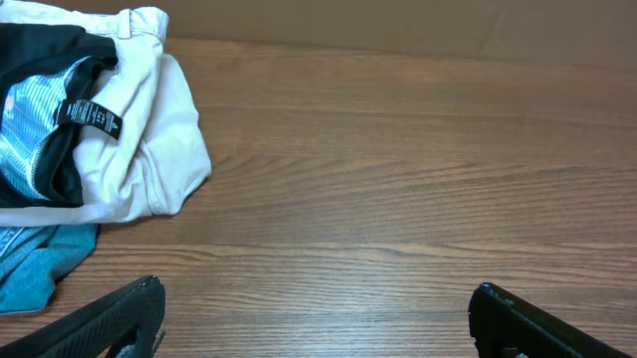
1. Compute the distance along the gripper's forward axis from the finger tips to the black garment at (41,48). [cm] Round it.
26 centimetres.
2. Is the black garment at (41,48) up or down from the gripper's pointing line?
Up.
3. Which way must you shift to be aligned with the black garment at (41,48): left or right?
Left.
